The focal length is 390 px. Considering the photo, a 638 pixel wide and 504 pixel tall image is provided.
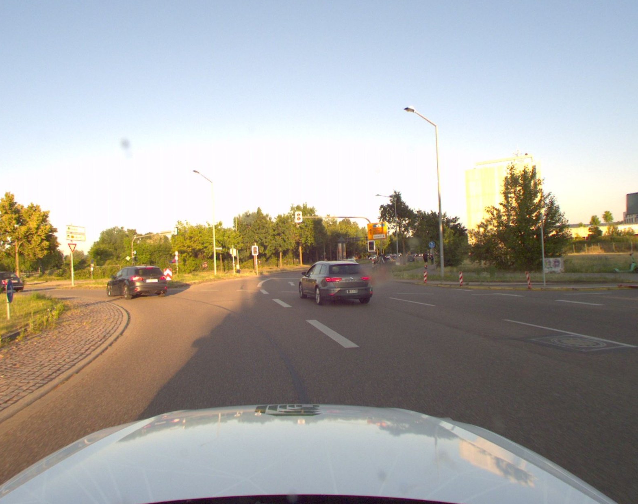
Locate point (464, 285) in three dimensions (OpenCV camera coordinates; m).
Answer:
(6.67, 1.54, 19.14)

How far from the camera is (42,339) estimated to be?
7.13m

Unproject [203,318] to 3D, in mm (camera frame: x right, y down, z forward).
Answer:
(-3068, 1711, 10044)

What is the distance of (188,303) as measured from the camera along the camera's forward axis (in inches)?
556

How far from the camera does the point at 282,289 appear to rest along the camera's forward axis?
20.3 meters

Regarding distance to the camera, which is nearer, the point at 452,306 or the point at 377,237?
the point at 452,306

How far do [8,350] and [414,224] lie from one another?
54.4 m

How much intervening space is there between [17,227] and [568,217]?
169ft

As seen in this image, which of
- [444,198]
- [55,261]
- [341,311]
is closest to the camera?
[341,311]

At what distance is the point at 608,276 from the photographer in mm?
20637

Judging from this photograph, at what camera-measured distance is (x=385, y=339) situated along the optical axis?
7197 millimetres

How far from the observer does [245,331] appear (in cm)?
808

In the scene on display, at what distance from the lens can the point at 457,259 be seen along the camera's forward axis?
38.4m

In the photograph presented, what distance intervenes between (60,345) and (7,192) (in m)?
48.0

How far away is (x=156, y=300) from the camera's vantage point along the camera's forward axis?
51.1ft

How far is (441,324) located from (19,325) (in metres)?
9.16

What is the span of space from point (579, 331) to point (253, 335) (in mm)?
6153

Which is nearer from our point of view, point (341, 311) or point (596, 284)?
point (341, 311)

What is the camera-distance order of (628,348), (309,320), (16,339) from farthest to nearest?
(309,320) > (16,339) > (628,348)

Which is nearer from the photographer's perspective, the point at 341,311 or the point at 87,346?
the point at 87,346

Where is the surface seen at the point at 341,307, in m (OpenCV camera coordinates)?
(0.61, 1.64, 11.96)

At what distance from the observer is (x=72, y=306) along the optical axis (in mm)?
12843

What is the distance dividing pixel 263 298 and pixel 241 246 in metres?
49.2
